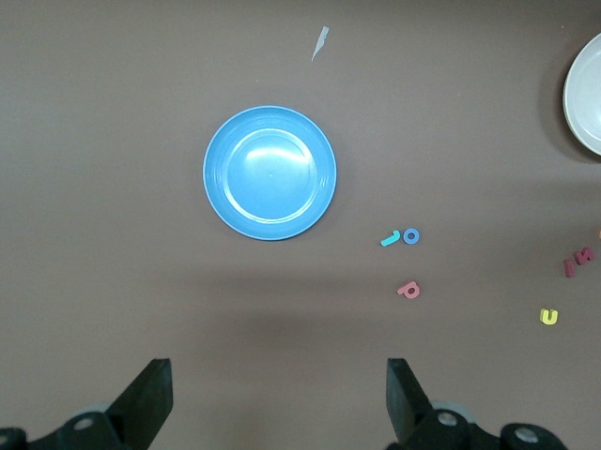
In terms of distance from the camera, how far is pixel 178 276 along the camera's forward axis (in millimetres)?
576

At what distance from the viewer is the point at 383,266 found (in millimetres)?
575

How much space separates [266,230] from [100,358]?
34.6cm

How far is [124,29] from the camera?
539 mm

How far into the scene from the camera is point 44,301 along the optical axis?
1.901 feet

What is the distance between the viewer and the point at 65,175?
1.838ft

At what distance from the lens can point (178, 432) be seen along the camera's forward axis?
60.2cm

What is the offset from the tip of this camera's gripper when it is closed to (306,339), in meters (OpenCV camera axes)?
(0.016, 0.116, 0.422)

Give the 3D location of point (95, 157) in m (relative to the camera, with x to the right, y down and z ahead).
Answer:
(-0.321, -0.110, 0.558)

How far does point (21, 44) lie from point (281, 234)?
48.2cm

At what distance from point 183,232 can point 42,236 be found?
0.224 m

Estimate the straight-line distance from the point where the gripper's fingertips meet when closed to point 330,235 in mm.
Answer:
412

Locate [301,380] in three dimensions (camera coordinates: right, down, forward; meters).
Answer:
(-0.002, 0.247, 0.593)

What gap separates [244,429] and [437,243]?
0.440 m

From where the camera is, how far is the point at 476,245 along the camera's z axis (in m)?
0.572

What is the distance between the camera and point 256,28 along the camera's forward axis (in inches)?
21.25

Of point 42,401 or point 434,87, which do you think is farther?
point 42,401

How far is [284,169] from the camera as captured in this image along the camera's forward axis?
1.822 feet

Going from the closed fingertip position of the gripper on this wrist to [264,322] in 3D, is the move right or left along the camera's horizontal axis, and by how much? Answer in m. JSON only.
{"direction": "left", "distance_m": 0.052}

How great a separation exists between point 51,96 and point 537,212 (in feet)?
2.533

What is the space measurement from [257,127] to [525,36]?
42.5 cm

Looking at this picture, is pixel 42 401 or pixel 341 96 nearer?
pixel 341 96

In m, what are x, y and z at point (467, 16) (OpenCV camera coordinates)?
(0.245, -0.318, 0.539)

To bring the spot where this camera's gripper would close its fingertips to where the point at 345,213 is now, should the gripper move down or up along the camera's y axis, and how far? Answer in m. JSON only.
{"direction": "up", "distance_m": 0.087}
